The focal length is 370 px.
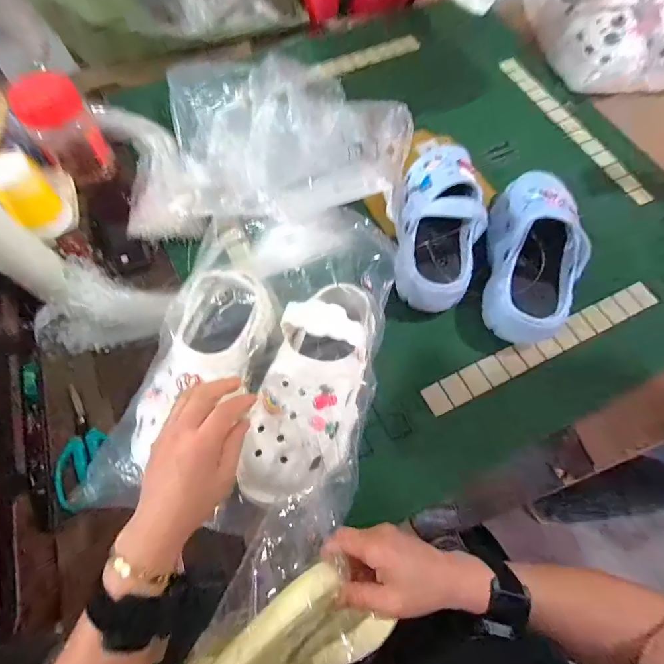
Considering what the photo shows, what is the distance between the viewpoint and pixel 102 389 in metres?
0.464

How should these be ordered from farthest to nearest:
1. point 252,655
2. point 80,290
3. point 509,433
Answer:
1. point 509,433
2. point 80,290
3. point 252,655

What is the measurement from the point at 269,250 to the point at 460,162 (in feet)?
1.016

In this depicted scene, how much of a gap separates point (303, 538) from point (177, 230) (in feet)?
1.486

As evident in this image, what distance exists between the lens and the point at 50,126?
1.715 ft

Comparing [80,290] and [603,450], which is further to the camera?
[603,450]

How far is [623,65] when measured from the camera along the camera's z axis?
0.729 meters

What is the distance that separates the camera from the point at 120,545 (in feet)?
0.933

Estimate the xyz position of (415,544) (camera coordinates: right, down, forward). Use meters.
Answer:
(0.082, 0.209, 0.363)

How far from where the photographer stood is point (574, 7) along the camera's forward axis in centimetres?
74.9

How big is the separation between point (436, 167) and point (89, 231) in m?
0.530

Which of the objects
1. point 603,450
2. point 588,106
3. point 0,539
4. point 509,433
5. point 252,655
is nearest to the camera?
point 252,655

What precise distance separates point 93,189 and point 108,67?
0.294 metres

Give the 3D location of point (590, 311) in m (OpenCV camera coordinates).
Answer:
(0.377, -0.029, 0.564)

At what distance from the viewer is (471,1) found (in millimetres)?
543

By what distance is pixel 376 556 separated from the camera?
0.344 m

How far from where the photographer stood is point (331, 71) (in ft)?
2.489

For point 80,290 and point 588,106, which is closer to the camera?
point 80,290

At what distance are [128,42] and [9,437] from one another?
698 millimetres

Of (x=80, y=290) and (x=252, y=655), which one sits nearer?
(x=252, y=655)

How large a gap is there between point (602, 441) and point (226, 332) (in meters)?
0.607

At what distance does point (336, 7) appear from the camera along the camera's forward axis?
801 mm

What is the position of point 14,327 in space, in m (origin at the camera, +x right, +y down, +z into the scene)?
(-0.416, -0.005, 0.464)
